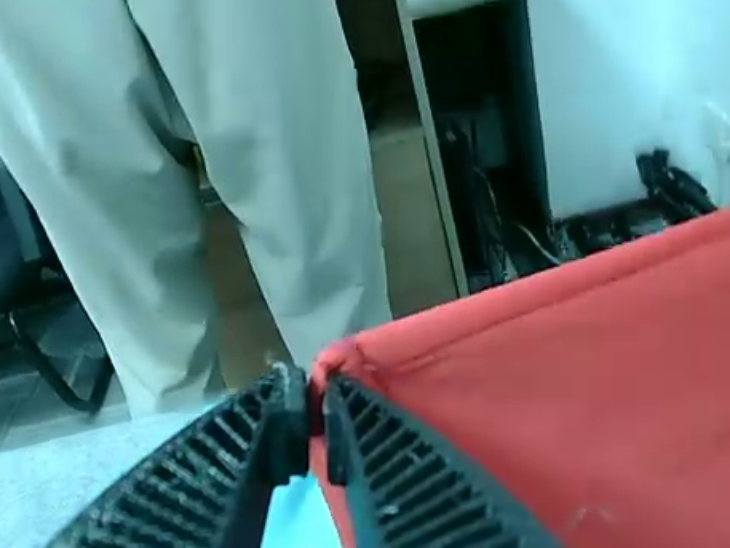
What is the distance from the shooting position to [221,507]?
0.094 metres

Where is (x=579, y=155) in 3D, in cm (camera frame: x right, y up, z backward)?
(40.2, 22.2, -138.3)

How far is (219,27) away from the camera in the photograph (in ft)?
2.127

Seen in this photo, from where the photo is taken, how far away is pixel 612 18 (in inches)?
49.38

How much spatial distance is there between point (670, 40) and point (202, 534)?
131.9cm

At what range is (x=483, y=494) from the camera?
9.5cm

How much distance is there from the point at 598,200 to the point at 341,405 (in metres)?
1.398

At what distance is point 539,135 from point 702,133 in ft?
0.872

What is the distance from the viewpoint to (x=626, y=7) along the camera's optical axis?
4.056ft

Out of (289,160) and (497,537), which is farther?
(289,160)

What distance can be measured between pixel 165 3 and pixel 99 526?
0.628 m

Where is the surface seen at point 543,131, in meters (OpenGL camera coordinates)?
(0.329, 0.262, -1.351)

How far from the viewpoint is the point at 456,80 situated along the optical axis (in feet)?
4.393

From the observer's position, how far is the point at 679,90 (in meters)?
1.259

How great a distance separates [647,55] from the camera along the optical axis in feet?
4.208

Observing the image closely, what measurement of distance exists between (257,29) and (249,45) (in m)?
0.016

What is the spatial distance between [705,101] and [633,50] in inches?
6.20

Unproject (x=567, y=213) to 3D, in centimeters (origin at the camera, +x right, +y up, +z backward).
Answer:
(39.5, 11.8, -143.2)

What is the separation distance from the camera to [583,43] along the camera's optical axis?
1.285 meters
